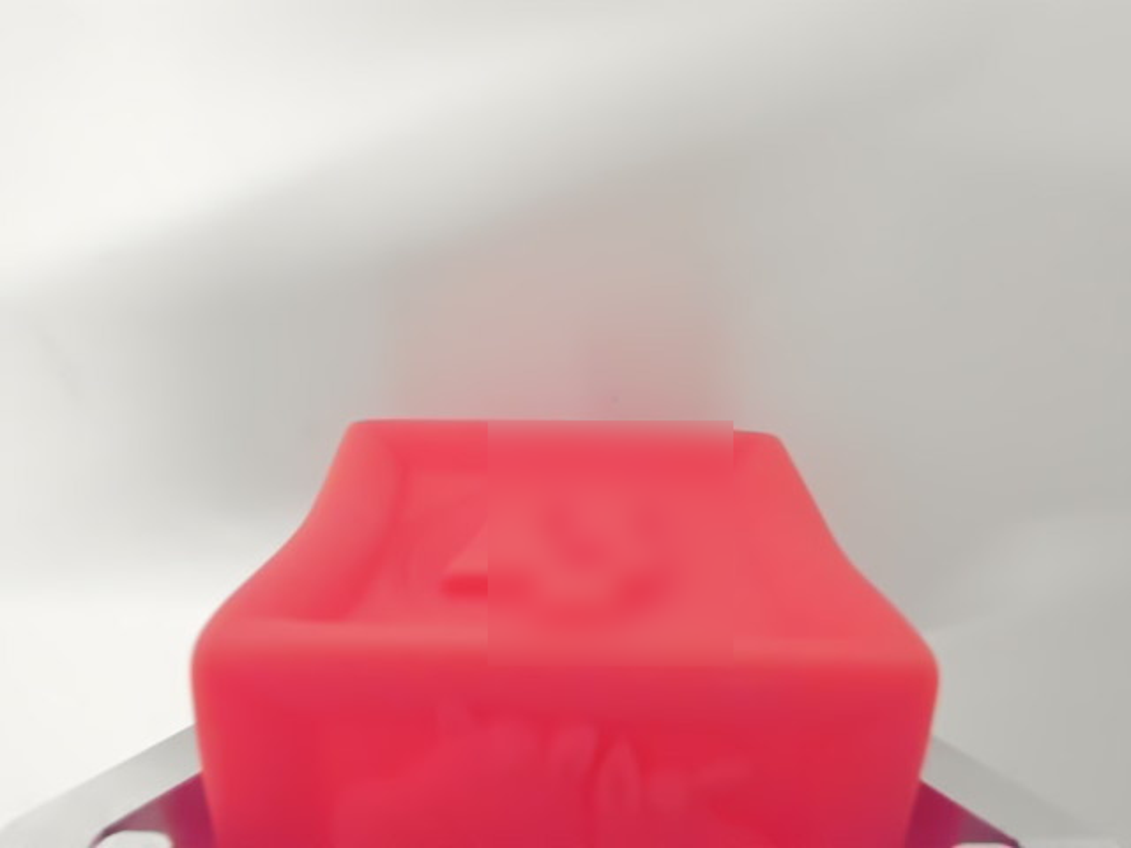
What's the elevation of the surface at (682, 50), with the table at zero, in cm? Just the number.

0.0

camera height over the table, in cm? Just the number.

12.4

